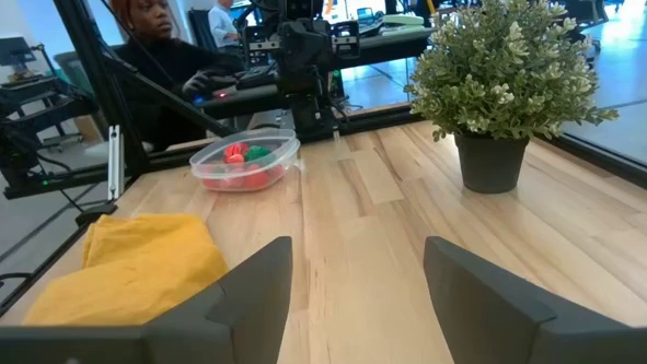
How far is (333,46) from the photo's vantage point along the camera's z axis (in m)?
0.584

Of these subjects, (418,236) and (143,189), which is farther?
(143,189)

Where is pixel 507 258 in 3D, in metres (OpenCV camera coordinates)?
(0.174, 0.072, 0.328)

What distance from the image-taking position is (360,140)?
2.321ft

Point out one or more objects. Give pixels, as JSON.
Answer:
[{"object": "person", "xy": [163, 70]}]

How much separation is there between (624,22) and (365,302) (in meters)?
6.146

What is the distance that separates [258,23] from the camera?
587 mm

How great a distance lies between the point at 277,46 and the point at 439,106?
28.1cm

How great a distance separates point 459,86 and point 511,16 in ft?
0.268

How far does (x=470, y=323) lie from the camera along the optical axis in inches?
3.07

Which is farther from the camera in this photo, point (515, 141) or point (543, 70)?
point (515, 141)

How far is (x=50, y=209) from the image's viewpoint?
2.519 ft

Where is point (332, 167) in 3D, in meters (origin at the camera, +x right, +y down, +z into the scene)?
(0.015, -0.024, 0.604)

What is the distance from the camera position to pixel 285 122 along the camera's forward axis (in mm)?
849

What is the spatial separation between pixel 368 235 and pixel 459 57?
8.55 inches

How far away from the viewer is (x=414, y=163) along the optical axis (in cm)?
56.3

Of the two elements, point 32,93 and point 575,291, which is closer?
point 575,291

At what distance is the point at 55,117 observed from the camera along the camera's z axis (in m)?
0.819
